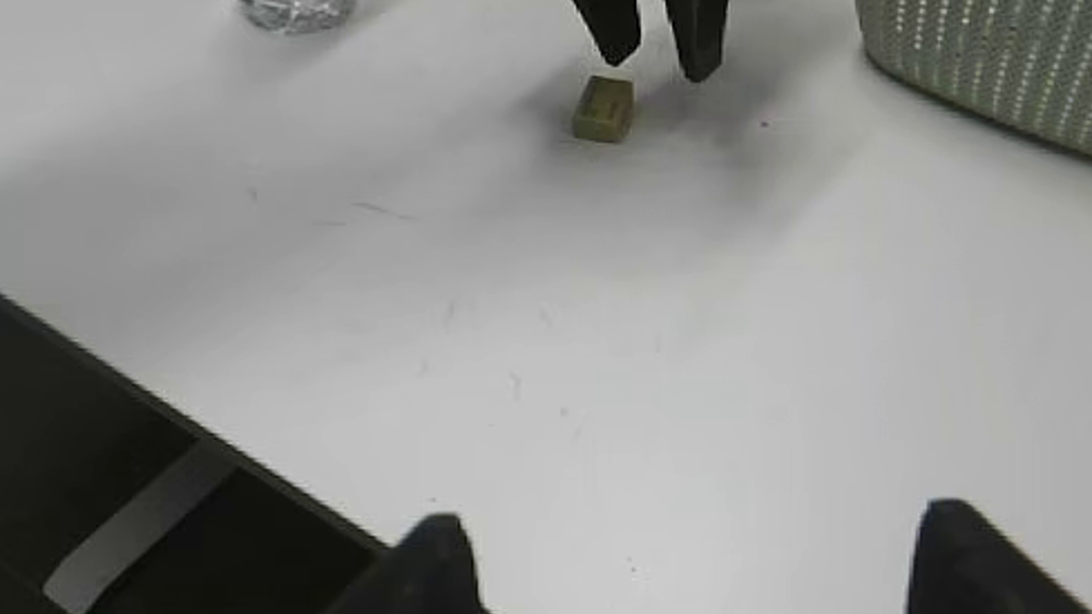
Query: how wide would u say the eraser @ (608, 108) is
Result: The breadth of the eraser @ (608, 108) is about 2.7 centimeters.
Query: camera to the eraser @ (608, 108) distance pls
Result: The range from the camera to the eraser @ (608, 108) is 50.4 centimeters.
